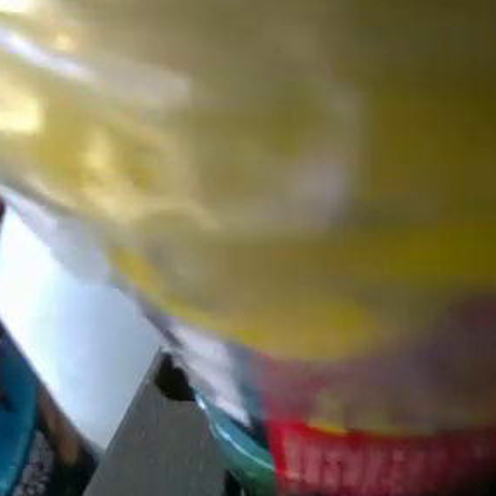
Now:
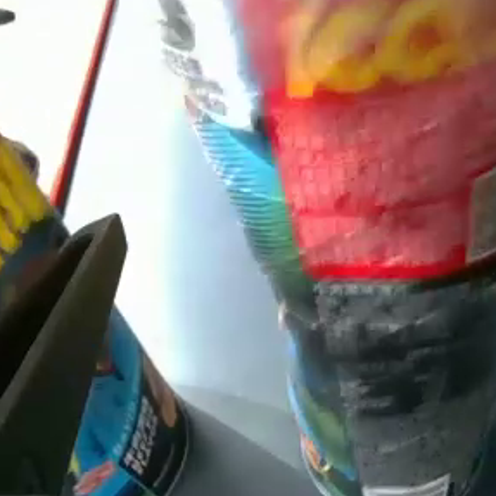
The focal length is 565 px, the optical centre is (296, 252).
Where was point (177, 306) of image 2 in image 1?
[91, 348]
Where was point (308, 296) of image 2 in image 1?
moved
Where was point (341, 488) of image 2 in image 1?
out of view
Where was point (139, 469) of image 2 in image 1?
out of view
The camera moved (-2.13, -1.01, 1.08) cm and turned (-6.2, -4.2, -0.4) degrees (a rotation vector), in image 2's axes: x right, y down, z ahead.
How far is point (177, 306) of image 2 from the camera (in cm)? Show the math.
In image 1: (91, 348)
Lens distortion: small
Without the rotation = (91, 348) rotated by (6.2, 4.2, 0.4) degrees = (138, 283)
Disparity in x = 138 - 177 = -39 px
Pixels from centre = 138 - 296 = -158 px
Depth = (focal length * move right - pixels from centre * move ahead) / disparity = (565 * (-2.13) - (-158) * 1.08) / (-39) = (-1203.45 - (-170.64)) / (-39) = -1032.81 / (-39) = 26.5 cm
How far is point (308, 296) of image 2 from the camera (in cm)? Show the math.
In image 1: it moved, so can't triangulate
Depth by eye ~ 8.4 cm
